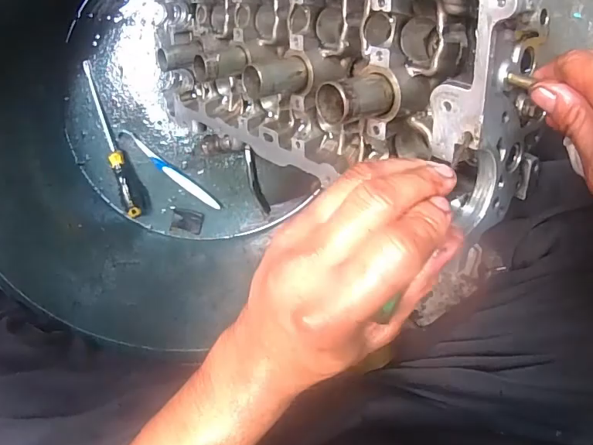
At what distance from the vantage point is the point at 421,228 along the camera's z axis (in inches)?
7.78

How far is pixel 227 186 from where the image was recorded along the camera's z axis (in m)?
0.684

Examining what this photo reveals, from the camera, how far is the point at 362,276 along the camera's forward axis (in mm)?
188

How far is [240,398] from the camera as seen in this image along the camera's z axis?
0.831ft

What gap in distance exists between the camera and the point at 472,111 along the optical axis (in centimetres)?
24.5

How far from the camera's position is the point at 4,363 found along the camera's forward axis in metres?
0.347

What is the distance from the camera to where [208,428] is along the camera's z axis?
0.259m

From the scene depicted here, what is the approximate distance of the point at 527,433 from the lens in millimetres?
316

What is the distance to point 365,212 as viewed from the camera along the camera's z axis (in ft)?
0.667
